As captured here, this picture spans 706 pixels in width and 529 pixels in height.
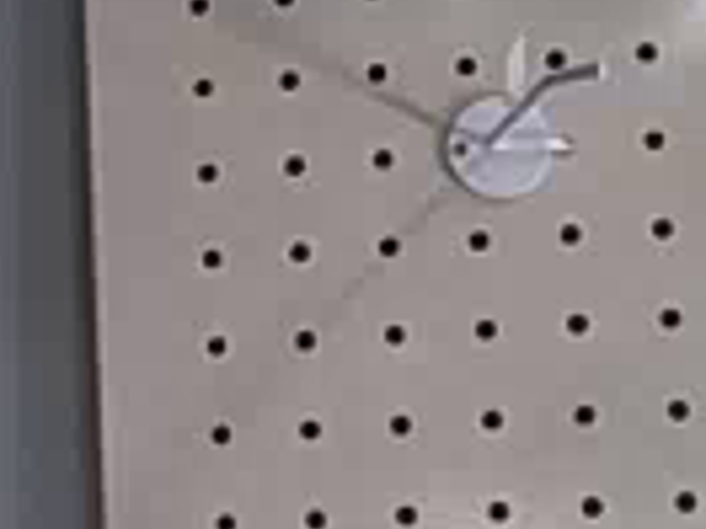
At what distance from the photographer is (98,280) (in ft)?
1.246

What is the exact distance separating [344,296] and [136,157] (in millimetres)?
84

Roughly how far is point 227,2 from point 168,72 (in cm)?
3.1

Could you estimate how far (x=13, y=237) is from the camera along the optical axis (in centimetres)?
40.9

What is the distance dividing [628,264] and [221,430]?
0.140 metres

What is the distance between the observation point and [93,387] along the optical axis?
1.317 feet

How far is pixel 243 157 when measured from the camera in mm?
386

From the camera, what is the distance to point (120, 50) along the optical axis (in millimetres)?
391

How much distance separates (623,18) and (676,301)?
9.4 cm

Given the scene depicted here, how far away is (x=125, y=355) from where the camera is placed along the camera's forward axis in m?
0.376

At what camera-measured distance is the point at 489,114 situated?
386mm

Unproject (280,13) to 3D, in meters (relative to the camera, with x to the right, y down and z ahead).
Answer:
(-0.026, -0.084, 0.394)

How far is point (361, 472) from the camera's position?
37.2 centimetres

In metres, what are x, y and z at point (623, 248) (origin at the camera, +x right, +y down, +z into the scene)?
(0.084, -0.004, 0.384)

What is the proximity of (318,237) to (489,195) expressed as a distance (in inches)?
2.22

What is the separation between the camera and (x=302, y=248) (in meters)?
0.384

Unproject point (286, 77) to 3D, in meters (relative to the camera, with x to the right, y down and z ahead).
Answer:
(-0.024, -0.062, 0.390)

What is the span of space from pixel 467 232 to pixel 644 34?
3.40 inches
